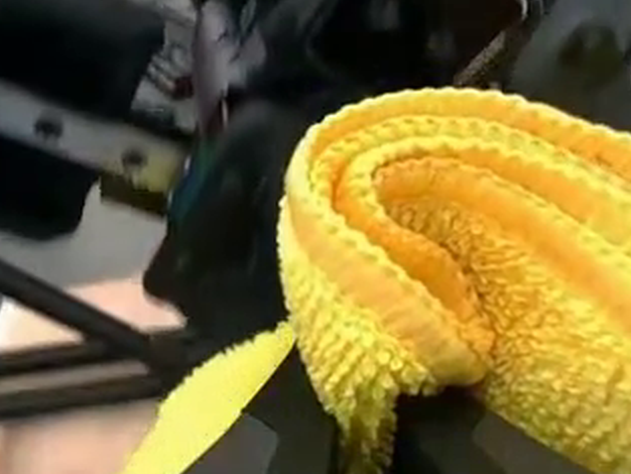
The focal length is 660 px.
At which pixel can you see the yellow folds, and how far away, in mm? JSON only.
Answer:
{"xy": [533, 319], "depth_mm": 81}

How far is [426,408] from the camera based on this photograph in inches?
2.96

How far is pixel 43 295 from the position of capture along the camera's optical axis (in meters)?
0.530

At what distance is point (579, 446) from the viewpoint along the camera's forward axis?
7.4 cm

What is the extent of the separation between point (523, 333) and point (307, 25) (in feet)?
0.344

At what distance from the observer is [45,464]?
52.1 cm

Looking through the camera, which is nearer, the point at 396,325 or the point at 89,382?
the point at 396,325

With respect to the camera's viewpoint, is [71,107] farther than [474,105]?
Yes

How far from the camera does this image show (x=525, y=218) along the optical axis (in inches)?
3.50

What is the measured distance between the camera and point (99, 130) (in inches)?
6.31

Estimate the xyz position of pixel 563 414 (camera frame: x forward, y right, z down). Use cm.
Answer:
(7.5, 2.8, 2.0)

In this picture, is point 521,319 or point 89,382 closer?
point 521,319

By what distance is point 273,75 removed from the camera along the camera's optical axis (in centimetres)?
16.1

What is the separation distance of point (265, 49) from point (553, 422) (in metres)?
0.115

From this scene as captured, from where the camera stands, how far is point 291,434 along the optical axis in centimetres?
6.8

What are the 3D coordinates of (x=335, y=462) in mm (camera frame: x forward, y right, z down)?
(68, 2, 24)

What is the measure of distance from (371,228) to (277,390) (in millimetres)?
24

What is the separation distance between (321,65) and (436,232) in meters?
0.082
